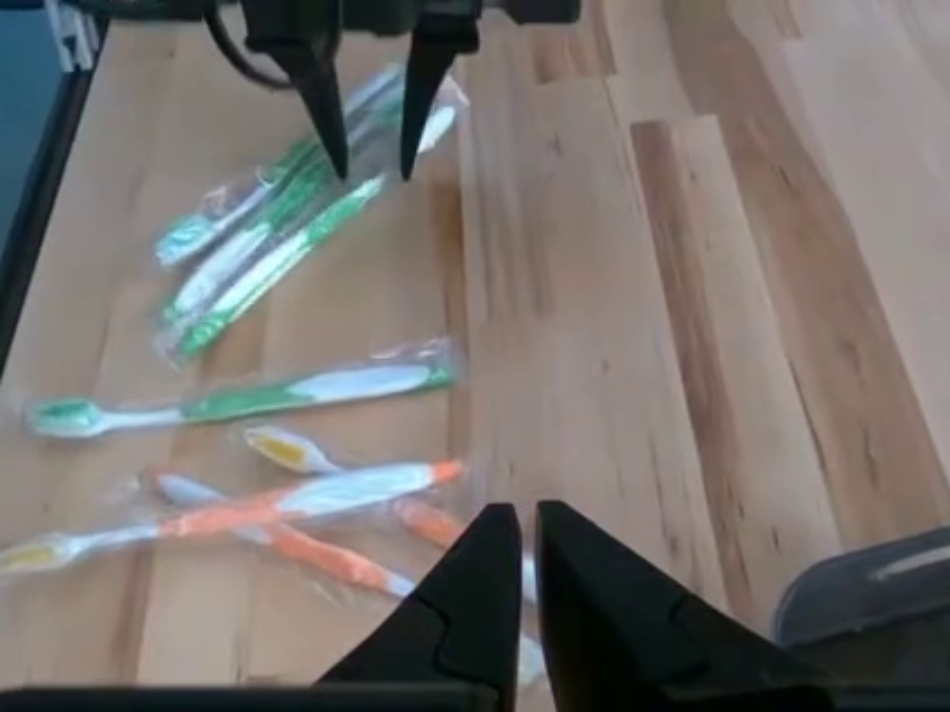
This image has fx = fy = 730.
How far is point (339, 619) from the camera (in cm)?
27.0
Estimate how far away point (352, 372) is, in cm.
32.1
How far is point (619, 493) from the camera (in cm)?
27.9
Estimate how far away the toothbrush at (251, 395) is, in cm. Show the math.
True size ≈ 19.6 cm
Edge pixels: (28, 424), (454, 369)
Size in pixels = √((454 − 28)² + (424 − 369)²) = 430 px
Distance from the camera = focal length × true size ÷ size in pixels = 730 × 19.6 ÷ 430 = 33.3 cm
